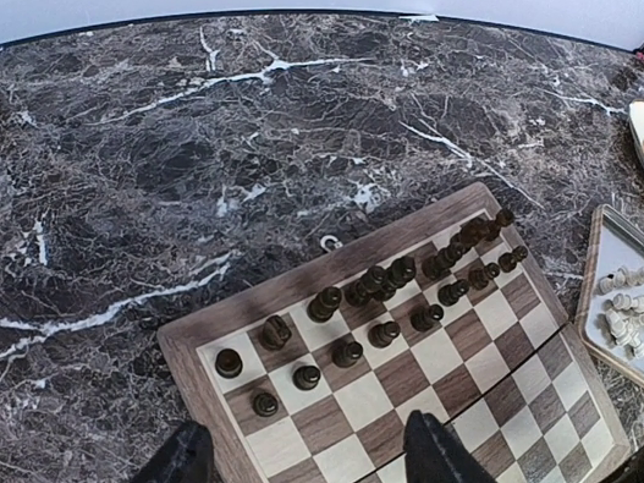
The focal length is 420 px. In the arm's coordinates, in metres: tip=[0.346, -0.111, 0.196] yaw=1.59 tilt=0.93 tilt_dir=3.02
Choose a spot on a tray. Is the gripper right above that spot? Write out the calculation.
Tray: at (618, 243)
Going straight down, the gripper lands at: (262, 429)
Offset right in the picture ~ 0.385 m
Offset up in the picture ~ 0.148 m
Picture right, in the arm's axes = (cos(yaw), sin(yaw)) = (cos(1.59), sin(1.59)) = (-0.019, 1.000)
Picture up, in the arm's axes = (-sin(yaw), cos(yaw)) = (-1.000, -0.019)
Move = offset right * picture right + offset up * picture up = 0.385 * (-0.019, 1.000) + 0.148 * (-1.000, -0.019) = (-0.155, 0.382) m
New position = tip + move = (0.346, -0.111) + (-0.155, 0.382) = (0.191, 0.271) m
Length of the move = sqrt((-0.155)**2 + 0.382**2) = 0.412 m
Lined up (within 0.02 m)? 0.412 >= 0.02, so no
